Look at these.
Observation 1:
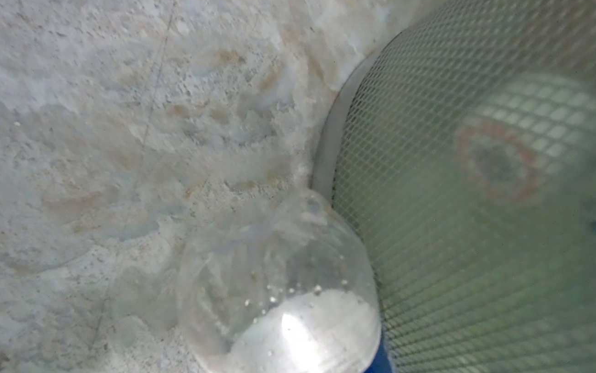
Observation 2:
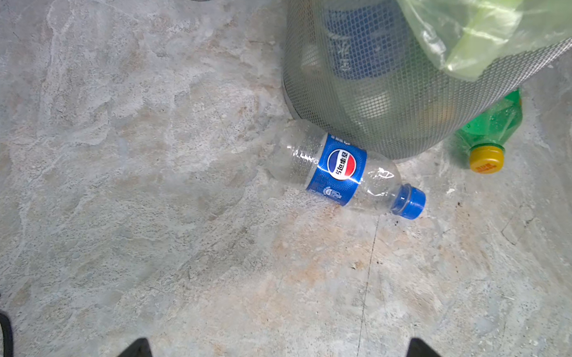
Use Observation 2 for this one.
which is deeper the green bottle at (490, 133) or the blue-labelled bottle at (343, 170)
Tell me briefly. I'd go with the green bottle.
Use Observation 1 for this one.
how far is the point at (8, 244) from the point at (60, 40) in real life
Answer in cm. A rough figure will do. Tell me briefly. My estimate is 7 cm.
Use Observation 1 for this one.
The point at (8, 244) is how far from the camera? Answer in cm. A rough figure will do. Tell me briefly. Around 8 cm.
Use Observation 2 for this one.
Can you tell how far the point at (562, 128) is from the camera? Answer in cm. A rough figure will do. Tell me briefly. It's 38 cm away.
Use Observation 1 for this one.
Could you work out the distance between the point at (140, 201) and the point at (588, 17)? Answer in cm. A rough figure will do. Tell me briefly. Somewhere around 13 cm.
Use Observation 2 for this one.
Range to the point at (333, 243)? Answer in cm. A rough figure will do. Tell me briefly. Looks like 29 cm.
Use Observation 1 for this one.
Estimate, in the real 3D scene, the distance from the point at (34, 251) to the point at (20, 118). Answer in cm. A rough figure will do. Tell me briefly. Around 4 cm, point to point.
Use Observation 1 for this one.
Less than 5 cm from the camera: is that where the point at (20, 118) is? No
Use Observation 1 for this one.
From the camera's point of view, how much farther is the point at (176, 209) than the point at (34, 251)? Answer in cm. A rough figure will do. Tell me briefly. Looks like 3 cm.
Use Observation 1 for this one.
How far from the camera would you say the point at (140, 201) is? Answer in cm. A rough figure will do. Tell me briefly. It's roughly 11 cm from the lens.
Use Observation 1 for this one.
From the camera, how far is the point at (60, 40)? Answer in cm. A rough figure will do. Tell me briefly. Estimated at 10 cm.
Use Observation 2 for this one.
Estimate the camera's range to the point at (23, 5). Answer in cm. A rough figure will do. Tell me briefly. Roughly 34 cm from the viewpoint.
